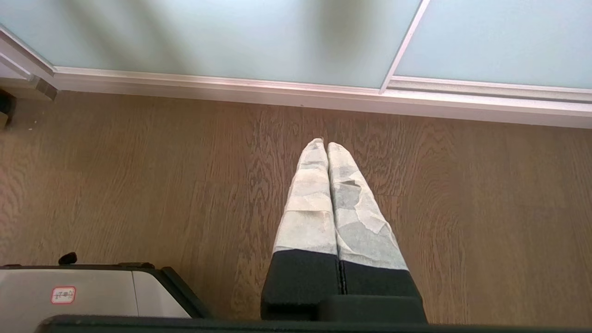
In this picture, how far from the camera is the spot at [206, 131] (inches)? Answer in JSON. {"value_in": 29.7}
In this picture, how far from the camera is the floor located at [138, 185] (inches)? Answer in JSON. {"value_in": 28.0}
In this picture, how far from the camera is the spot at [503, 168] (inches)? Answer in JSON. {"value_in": 29.3}
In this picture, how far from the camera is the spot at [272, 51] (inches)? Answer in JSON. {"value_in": 23.8}
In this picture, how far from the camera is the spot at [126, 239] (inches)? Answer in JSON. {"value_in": 26.6}
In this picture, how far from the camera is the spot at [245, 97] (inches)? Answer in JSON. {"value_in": 29.9}
